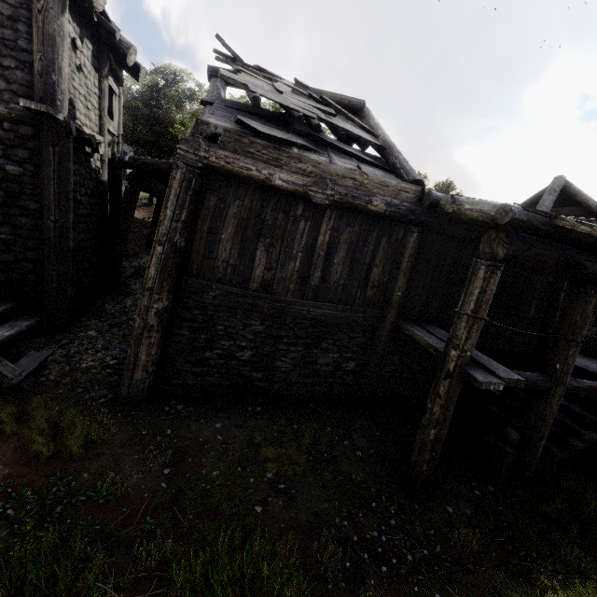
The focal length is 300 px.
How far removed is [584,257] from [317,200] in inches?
188

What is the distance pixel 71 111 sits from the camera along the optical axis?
23.2 feet

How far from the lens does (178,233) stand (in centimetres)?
541

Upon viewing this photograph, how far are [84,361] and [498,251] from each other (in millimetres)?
8425

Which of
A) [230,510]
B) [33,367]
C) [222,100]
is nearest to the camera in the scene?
[230,510]

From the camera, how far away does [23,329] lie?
20.9 feet

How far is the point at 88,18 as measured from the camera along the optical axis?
7.17m

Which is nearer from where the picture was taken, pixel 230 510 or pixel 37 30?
pixel 230 510

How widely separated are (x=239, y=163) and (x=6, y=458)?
585 centimetres

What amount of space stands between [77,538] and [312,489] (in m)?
3.11

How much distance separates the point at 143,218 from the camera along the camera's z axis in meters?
18.7

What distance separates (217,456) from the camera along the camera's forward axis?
508 cm

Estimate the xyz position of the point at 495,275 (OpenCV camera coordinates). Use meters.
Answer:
(3.15, -0.36, 4.76)

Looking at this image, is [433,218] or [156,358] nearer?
[156,358]

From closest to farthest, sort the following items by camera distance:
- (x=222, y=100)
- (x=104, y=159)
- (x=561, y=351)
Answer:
(x=561, y=351)
(x=222, y=100)
(x=104, y=159)

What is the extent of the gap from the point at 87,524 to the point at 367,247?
6.35 meters

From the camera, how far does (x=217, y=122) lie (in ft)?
19.7

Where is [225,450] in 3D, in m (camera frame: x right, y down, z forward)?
(-1.29, 2.67, 5.26)

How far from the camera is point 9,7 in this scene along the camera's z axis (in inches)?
237

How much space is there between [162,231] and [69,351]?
393cm

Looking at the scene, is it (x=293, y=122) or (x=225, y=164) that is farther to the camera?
(x=293, y=122)

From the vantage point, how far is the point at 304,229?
6.20 m

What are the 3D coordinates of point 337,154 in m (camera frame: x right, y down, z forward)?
(0.90, -3.34, 6.93)
